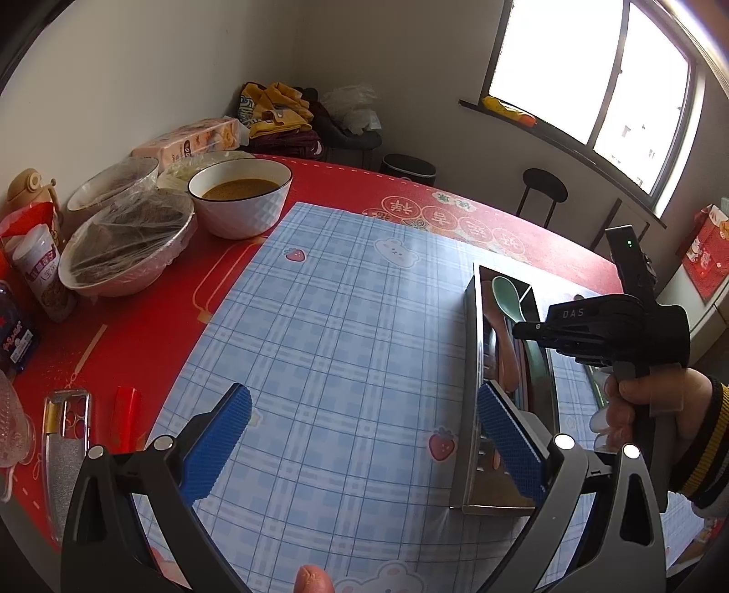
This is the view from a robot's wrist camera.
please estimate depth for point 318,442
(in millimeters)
200 millimeters
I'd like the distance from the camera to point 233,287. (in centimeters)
29.1 centimeters
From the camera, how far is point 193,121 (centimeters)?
54.7 centimeters
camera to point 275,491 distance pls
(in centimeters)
16.6 centimeters
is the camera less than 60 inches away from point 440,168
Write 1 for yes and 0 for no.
1
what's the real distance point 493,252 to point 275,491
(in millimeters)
452 millimeters
